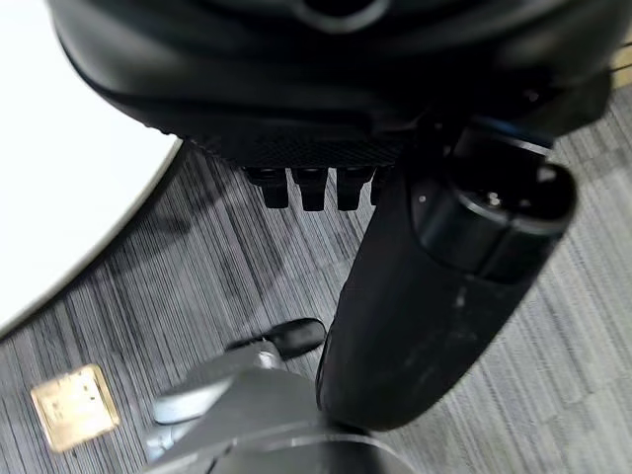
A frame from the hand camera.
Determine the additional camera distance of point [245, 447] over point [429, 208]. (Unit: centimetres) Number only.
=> 8.2
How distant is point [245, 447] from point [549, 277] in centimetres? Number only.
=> 78.4
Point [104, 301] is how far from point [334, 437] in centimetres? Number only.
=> 63.9
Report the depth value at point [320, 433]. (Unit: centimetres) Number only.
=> 12.7
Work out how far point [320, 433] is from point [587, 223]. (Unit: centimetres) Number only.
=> 89.6
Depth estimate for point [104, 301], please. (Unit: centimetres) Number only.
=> 58.2
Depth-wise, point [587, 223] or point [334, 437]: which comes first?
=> point [334, 437]
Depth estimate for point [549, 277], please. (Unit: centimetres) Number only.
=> 69.7
